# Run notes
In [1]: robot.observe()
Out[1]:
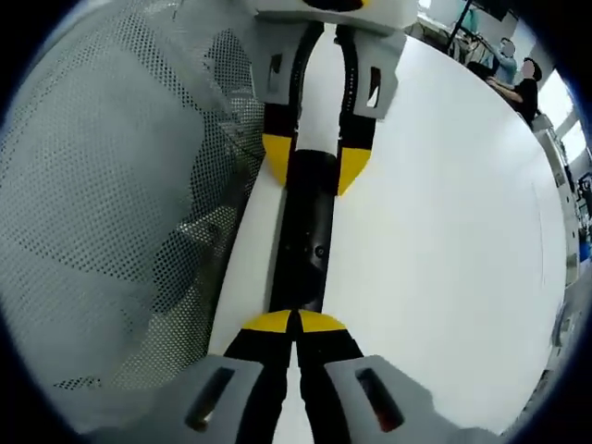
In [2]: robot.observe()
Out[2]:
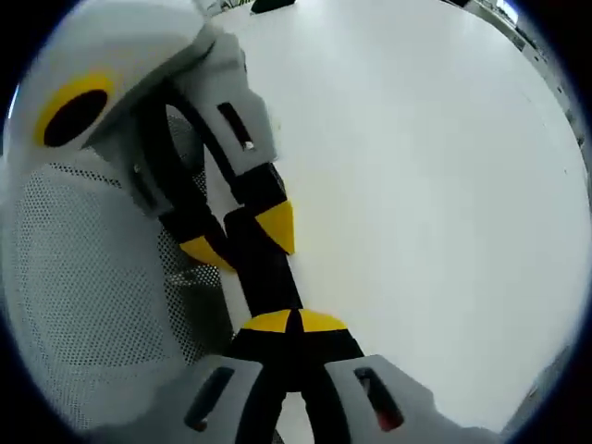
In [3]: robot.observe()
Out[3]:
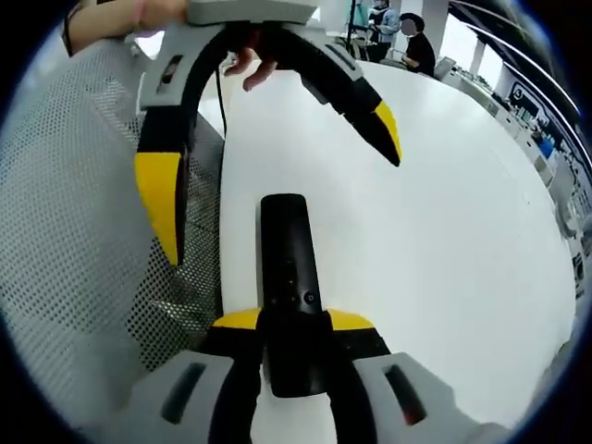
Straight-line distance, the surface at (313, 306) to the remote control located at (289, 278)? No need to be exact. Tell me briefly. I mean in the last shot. The distance is about 1 in.
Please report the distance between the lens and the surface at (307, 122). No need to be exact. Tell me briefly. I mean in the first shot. 7 in or so.
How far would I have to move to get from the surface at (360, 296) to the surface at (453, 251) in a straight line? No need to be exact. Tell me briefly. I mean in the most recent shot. About 5 in apart.
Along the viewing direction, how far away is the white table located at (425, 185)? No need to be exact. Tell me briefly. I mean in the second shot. About 5 in from the camera.
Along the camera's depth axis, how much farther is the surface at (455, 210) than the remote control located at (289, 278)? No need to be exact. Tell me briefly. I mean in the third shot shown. It's 2 in deeper.
